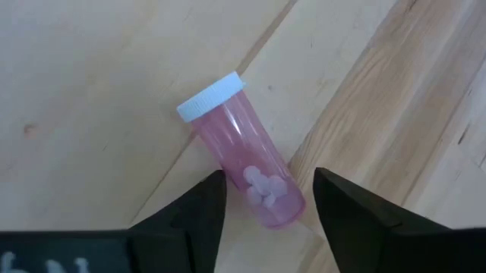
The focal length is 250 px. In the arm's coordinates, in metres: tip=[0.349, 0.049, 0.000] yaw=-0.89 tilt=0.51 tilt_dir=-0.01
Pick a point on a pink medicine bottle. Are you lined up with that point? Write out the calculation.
Pink medicine bottle: pixel (244, 161)
Where the gripper would land: (270, 179)
Gap right in the image ≈ -0.015 m
Gap up in the image ≈ 0.008 m
Image right, in the arm's axes = (cos(yaw), sin(yaw)) = (cos(-0.89), sin(-0.89)) = (0.629, -0.777)
Image up, in the arm's axes = (-sin(yaw), cos(yaw)) = (0.777, 0.629)
Move = gap right × image right + gap up × image up = -0.015 × (0.629, -0.777) + 0.008 × (0.777, 0.629) = (-0.003, 0.017) m
New position = tip + move = (0.349, 0.049) + (-0.003, 0.017) = (0.346, 0.066) m
Distance to move = √((-0.003)² + 0.017²) = 0.017 m
Lined up (within 0.02 m)? 0.017 < 0.02, so yes
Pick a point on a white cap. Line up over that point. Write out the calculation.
White cap: pixel (209, 96)
Where the gripper would land: (270, 179)
Gap right in the image ≈ -0.032 m
Gap up in the image ≈ 0.031 m
Image right, in the arm's axes = (cos(yaw), sin(yaw)) = (cos(-0.89), sin(-0.89)) = (0.629, -0.777)
Image up, in the arm's axes = (-sin(yaw), cos(yaw)) = (0.777, 0.629)
Move = gap right × image right + gap up × image up = -0.032 × (0.629, -0.777) + 0.031 × (0.777, 0.629) = (0.004, 0.044) m
New position = tip + move = (0.349, 0.049) + (0.004, 0.044) = (0.353, 0.093) m
Distance to move = √(0.004² + 0.044²) = 0.044 m
Lined up to begin with (within 0.02 m)? 0.044 ≥ 0.02, so no
